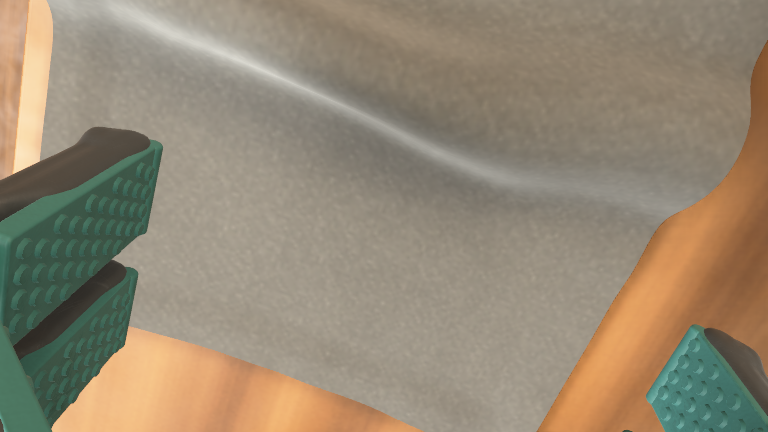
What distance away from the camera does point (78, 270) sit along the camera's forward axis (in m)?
0.10

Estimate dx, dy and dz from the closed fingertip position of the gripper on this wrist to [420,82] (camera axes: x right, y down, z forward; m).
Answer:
(0.006, -0.057, 0.013)

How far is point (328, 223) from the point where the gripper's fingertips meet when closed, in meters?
0.06

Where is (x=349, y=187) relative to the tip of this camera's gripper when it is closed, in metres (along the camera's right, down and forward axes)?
(-0.012, -0.034, 0.048)

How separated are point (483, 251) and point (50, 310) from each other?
122 mm

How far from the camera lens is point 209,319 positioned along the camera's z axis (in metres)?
0.20

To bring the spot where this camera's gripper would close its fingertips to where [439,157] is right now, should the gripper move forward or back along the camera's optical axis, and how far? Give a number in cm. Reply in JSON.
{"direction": "forward", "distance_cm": 3.7}

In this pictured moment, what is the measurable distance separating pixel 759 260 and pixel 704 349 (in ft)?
0.27

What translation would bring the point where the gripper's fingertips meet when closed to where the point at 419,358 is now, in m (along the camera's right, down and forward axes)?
(0.009, 0.022, 0.069)

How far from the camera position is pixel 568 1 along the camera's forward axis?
0.16 meters

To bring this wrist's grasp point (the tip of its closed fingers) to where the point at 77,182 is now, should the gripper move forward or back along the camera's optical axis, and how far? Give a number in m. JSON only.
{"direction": "back", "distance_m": 0.038}

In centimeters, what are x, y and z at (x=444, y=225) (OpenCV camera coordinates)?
(1.8, 0.3, 18.4)

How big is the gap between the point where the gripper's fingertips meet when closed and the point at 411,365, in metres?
0.07

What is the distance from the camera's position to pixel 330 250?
19.0 cm

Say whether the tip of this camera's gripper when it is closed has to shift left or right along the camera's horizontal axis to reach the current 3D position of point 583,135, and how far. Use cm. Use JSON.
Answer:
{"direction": "right", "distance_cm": 4.7}

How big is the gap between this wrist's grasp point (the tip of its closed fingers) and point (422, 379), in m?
0.08

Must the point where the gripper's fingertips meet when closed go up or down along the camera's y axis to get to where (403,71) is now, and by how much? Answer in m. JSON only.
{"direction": "up", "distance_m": 0.060}

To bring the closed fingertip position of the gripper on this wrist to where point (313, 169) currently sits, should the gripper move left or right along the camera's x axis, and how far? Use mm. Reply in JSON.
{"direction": "left", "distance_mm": 23}

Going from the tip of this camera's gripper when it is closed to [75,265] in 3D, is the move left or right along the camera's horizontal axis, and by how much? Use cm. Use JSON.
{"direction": "left", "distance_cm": 5.2}

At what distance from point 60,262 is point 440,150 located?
0.10 metres
